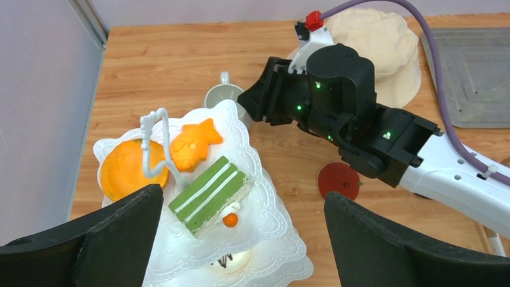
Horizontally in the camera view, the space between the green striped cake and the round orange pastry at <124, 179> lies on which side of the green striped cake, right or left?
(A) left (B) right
(A)

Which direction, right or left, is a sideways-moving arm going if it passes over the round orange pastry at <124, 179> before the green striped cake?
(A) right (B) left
(A)

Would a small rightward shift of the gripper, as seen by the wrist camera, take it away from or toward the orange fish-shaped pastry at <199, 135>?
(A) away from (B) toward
(A)

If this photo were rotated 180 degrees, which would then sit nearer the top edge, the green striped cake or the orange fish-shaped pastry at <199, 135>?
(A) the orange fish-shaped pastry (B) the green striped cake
(B)

